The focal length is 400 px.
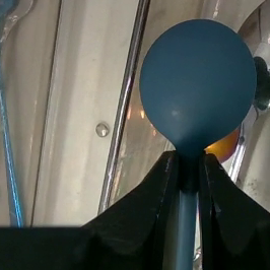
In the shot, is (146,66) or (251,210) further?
(146,66)

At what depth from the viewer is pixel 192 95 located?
133mm

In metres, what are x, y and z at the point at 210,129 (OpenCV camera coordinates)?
(0.026, -0.002, 0.134)

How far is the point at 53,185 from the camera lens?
0.845ft

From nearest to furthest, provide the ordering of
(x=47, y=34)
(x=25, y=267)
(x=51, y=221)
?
(x=25, y=267) < (x=47, y=34) < (x=51, y=221)

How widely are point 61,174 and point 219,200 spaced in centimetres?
17.0

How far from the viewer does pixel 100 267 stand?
0.045 m

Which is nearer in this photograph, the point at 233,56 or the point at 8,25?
the point at 233,56

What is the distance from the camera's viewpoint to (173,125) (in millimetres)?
137

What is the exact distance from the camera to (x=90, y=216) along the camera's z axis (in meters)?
0.250

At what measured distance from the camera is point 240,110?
135 millimetres

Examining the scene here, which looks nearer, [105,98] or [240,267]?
[240,267]

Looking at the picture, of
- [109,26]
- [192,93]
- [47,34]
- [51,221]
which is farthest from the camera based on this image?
[51,221]

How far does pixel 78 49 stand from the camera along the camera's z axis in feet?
0.730

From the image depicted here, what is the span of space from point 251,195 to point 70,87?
116 millimetres

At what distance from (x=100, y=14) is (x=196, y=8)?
0.180 feet

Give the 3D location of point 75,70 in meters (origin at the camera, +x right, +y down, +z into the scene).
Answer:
(-0.033, -0.036, 0.227)

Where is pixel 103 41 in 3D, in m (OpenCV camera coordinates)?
(-0.017, -0.050, 0.214)

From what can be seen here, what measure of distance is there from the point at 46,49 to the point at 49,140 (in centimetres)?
5.5

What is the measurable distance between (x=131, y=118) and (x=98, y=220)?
0.433 ft

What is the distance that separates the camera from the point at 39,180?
0.859 ft

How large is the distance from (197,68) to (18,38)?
0.469 ft

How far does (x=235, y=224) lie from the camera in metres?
0.079
